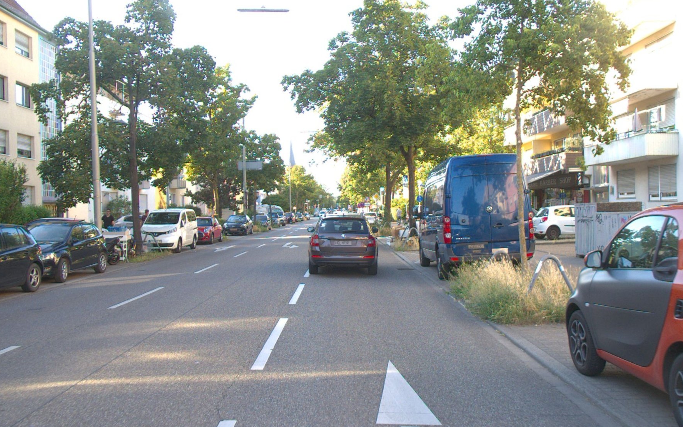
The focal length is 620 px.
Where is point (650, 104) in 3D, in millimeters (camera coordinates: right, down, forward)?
(14318, -4835, 28655)

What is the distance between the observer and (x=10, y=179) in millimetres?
20446

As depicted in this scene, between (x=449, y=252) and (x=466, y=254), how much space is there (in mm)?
372

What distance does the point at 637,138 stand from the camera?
2708cm

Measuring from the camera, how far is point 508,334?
7.97 metres

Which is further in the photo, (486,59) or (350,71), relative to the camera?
(350,71)

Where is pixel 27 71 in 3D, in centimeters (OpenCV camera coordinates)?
(-1801, -778, 3568)

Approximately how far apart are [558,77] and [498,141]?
42400 mm

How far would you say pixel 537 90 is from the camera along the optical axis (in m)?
10.3

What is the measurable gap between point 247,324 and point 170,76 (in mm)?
15156

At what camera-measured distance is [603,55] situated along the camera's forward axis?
9.02 m

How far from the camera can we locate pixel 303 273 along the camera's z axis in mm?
15740

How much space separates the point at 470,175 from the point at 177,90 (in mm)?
13675

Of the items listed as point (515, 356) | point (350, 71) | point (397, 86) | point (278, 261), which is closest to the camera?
point (515, 356)

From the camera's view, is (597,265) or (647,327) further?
(597,265)

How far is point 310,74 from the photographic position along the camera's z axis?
26.1m

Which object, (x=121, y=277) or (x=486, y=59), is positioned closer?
(x=486, y=59)

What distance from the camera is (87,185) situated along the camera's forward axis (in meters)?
21.8

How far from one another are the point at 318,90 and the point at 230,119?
10.2 meters

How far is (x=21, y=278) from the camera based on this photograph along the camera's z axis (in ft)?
43.3

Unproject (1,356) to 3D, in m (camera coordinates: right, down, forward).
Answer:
(-3.85, 1.55, 7.08)

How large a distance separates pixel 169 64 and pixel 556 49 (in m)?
18.7

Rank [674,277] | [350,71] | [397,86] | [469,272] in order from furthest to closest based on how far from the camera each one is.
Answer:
[350,71], [397,86], [469,272], [674,277]
